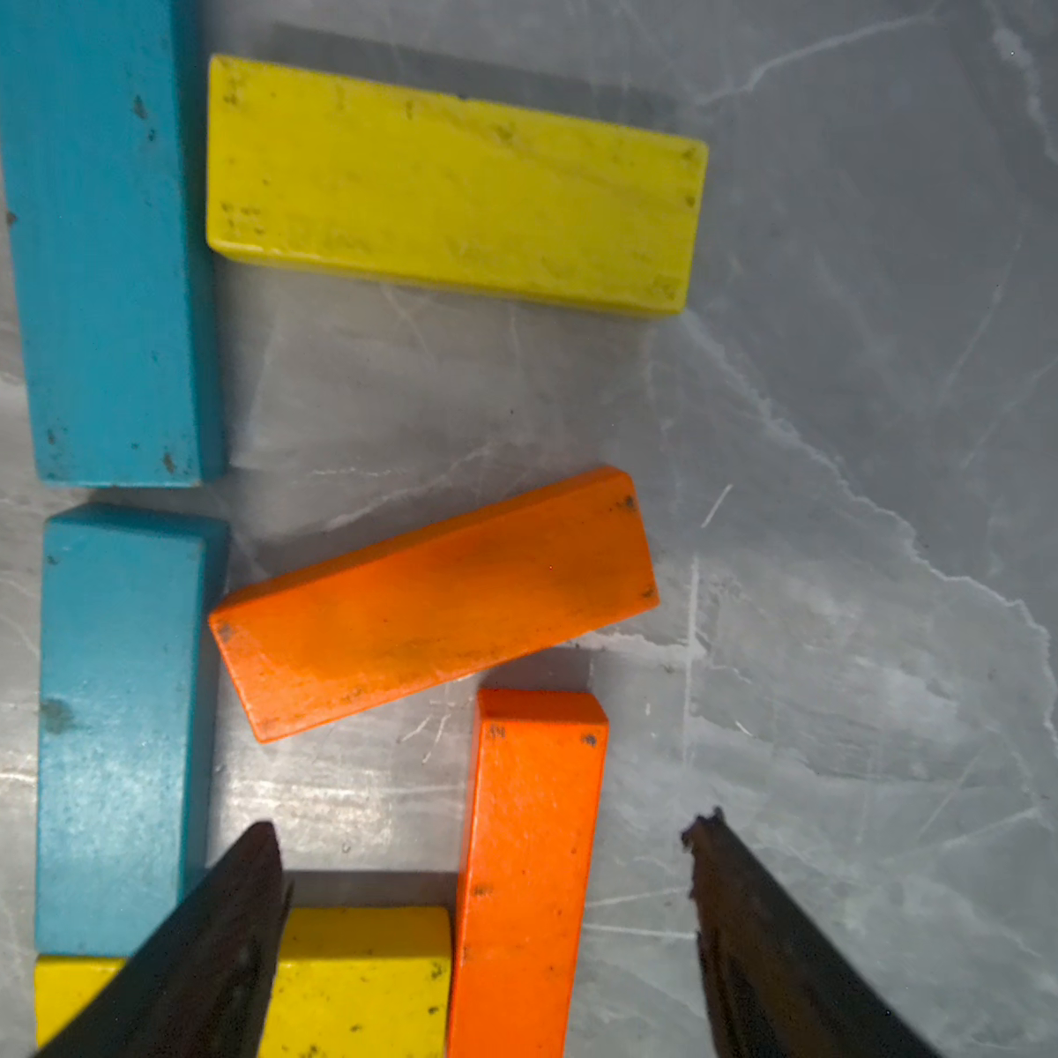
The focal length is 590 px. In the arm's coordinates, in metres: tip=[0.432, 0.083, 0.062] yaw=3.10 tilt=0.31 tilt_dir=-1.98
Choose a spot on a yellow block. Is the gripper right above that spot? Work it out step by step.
Yellow block: pixel (448, 183)
Where the gripper would land: (474, 731)
Offset right in the picture ≈ -0.005 m
Offset up in the picture ≈ 0.103 m
Picture right, in the arm's axes = (cos(yaw), sin(yaw)) = (cos(3.10), sin(3.10)) = (-0.999, 0.042)
Picture up, in the arm's axes = (-sin(yaw), cos(yaw)) = (-0.042, -0.999)
Move = offset right × picture right + offset up × picture up = -0.005 × (-0.999, 0.042) + 0.103 × (-0.042, -0.999) = (0.001, -0.103) m
Goal = tip + move = (0.432, 0.083) + (0.001, -0.103) = (0.433, -0.020) m
Length of the move = √(0.001² + (-0.103)²) = 0.103 m
Lined up (within 0.02 m)? 0.103 ≥ 0.02, so no
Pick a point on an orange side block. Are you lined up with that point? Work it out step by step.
Orange side block: pixel (532, 871)
Where the gripper would land: (474, 731)
Offset right in the picture ≈ 0.013 m
Offset up in the picture ≈ -0.034 m
Picture right, in the arm's axes = (cos(yaw), sin(yaw)) = (cos(3.10), sin(3.10)) = (-0.999, 0.042)
Picture up, in the arm's axes = (-sin(yaw), cos(yaw)) = (-0.042, -0.999)
Move = offset right × picture right + offset up × picture up = 0.013 × (-0.999, 0.042) + (-0.034) × (-0.042, -0.999) = (-0.012, 0.035) m
Goal = tip + move = (0.432, 0.083) + (-0.012, 0.035) = (0.420, 0.118) m
Length of the move = √((-0.012)² + 0.035²) = 0.037 m
Lined up (within 0.02 m)? 0.037 ≥ 0.02, so no
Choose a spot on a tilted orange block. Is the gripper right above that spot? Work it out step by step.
Tilted orange block: pixel (439, 605)
Where the gripper would land: (474, 731)
Offset right in the picture ≈ -0.007 m
Offset up in the picture ≈ 0.028 m
Picture right, in the arm's axes = (cos(yaw), sin(yaw)) = (cos(3.10), sin(3.10)) = (-0.999, 0.042)
Picture up, in the arm's axes = (-sin(yaw), cos(yaw)) = (-0.042, -0.999)
Move = offset right × picture right + offset up × picture up = -0.007 × (-0.999, 0.042) + 0.028 × (-0.042, -0.999) = (0.006, -0.028) m
Goal = tip + move = (0.432, 0.083) + (0.006, -0.028) = (0.438, 0.055) m
Length of the move = √(0.006² + (-0.028)²) = 0.029 m
Lined up (within 0.02 m)? 0.029 ≥ 0.02, so no
